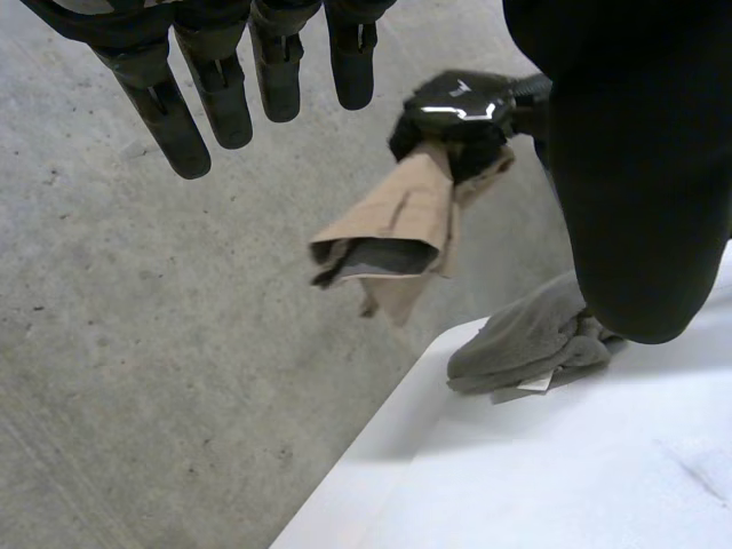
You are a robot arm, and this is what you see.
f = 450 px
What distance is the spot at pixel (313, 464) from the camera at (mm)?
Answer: 693 millimeters.
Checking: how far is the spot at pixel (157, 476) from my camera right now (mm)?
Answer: 552 millimeters.
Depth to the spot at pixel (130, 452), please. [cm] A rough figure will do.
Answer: 54 centimeters.
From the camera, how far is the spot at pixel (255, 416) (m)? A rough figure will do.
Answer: 0.66 meters.
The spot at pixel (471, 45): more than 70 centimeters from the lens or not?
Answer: Yes.
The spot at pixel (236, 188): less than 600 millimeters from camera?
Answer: No.
